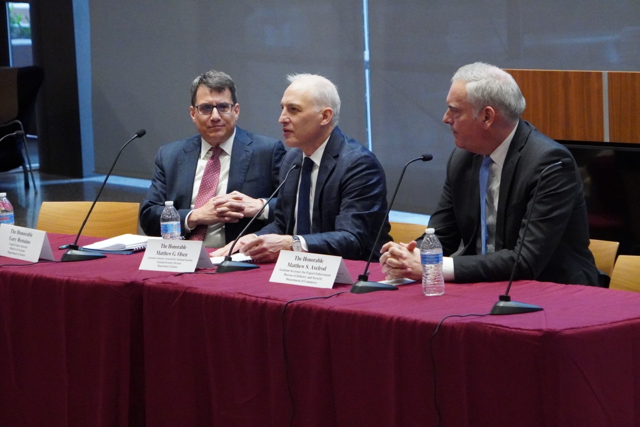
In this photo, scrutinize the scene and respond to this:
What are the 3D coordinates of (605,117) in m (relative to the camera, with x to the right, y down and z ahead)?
(1.28, -0.43, 6.54)

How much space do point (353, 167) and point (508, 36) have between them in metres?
4.71

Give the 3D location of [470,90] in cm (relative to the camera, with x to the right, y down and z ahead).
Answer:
(50, -41, 486)

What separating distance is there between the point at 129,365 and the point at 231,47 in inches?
366

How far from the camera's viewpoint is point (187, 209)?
6730mm

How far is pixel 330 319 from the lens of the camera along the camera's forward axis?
12.8 feet

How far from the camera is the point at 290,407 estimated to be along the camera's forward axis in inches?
160

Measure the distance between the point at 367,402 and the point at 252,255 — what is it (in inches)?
54.9

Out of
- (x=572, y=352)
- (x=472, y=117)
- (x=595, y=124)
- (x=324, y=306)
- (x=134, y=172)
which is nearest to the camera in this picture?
(x=572, y=352)

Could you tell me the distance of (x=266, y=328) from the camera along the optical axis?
162 inches

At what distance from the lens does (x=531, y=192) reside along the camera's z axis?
467cm

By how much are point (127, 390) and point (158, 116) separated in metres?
10.9

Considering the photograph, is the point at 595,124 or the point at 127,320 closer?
the point at 127,320

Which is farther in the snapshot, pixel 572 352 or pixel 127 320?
pixel 127 320

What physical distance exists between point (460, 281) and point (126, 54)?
38.3ft

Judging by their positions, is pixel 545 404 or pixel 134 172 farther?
pixel 134 172

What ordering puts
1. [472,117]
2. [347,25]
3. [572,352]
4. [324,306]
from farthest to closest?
[347,25], [472,117], [324,306], [572,352]

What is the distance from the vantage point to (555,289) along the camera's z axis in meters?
4.13

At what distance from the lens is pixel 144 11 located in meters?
15.0

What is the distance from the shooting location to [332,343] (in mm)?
3920

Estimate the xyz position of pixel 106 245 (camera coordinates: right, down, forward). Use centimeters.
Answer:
(-84, 13, 571)

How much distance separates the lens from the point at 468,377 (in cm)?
352

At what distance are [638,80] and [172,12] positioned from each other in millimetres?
8757
